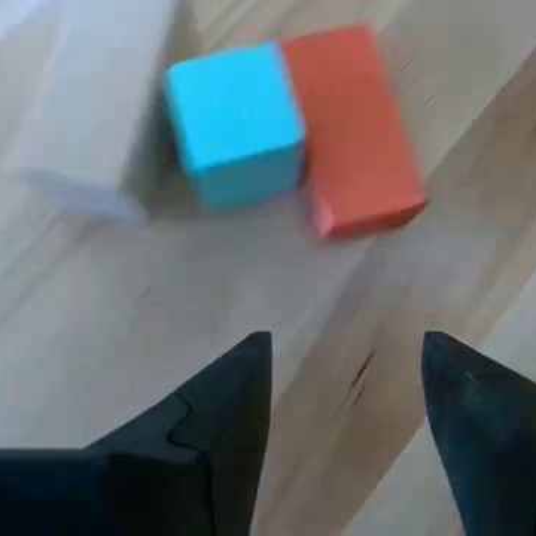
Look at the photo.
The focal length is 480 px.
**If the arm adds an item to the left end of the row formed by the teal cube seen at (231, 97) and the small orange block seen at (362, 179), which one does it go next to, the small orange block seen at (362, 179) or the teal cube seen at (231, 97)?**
The teal cube

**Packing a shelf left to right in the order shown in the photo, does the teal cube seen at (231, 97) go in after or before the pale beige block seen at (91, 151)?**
After

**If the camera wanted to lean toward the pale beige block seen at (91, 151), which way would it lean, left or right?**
Left

